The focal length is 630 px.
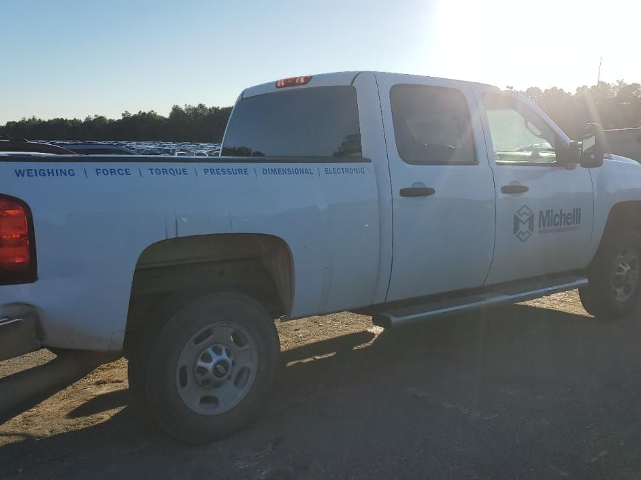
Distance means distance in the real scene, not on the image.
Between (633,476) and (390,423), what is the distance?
4.41 feet

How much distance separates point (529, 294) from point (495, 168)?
1078 mm

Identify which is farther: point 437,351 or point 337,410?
point 437,351

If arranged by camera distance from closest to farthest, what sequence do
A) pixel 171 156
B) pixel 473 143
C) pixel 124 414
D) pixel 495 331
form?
pixel 171 156, pixel 124 414, pixel 473 143, pixel 495 331

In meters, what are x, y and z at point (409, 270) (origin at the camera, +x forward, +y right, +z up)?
(4.43, 0.62, -0.21)

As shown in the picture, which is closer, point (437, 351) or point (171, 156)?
point (171, 156)

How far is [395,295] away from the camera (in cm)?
444

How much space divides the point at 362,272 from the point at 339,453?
3.87 feet

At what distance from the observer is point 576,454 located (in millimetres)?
3507

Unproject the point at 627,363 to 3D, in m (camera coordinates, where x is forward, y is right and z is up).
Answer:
(5.07, 2.43, -0.98)

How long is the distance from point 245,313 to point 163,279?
511 mm

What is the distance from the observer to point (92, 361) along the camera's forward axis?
340 centimetres

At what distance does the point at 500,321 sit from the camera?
6471 mm

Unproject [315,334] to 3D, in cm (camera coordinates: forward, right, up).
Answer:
(612, -5, -91)

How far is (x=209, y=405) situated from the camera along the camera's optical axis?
3.65 meters

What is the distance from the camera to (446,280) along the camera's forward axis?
4.72 m

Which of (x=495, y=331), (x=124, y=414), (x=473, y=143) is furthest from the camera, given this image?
(x=495, y=331)

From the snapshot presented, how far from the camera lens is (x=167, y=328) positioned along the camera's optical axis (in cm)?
339

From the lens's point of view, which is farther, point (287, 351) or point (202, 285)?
point (287, 351)

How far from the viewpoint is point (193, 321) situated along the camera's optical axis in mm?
3453

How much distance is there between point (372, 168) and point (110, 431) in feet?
7.68

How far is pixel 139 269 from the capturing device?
3.50 meters

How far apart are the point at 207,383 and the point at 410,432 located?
4.10ft
